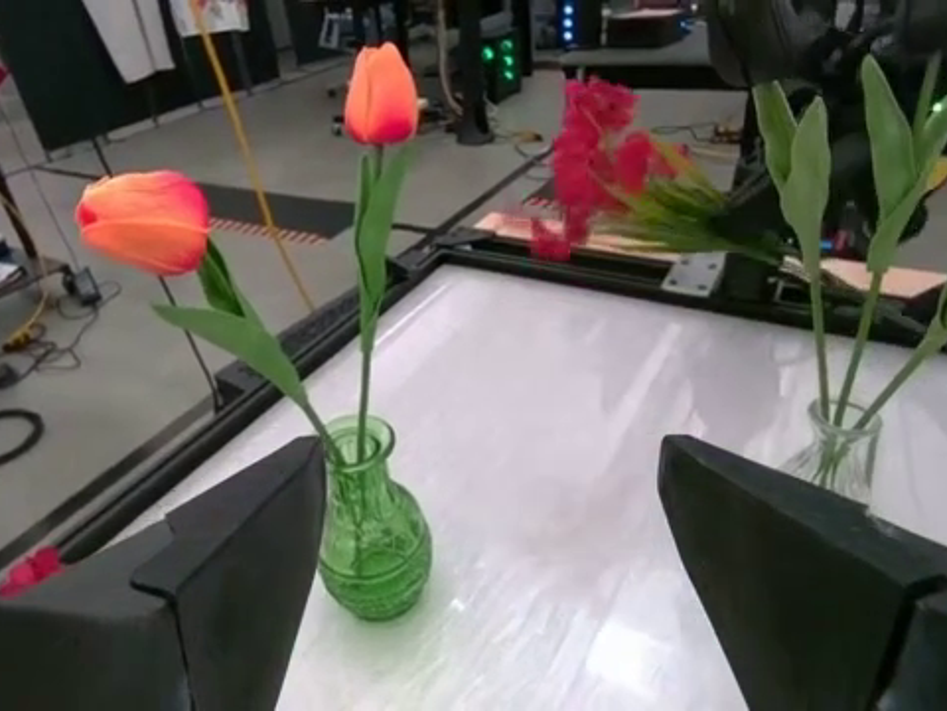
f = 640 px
1. What's the along-axis gap between the gripper tips and the green vase near (377, 540)?
0.222 meters.
2. how far is the green stem near (876, 277) in front of gripper along the direction its pointing
0.249 meters.
3. If the hand keeps moving straight where it points, how far until the fingertips are level with the green leaf near (223, 328)?
0.150 meters.
4. Q: in the gripper's own frame, how should the end effector translate to align with the green vase near (377, 540)?
Left: 0.044 meters, down: 0.172 meters.
5. quick check: the green stem near (876, 277) left or right of the tool tip
Right.
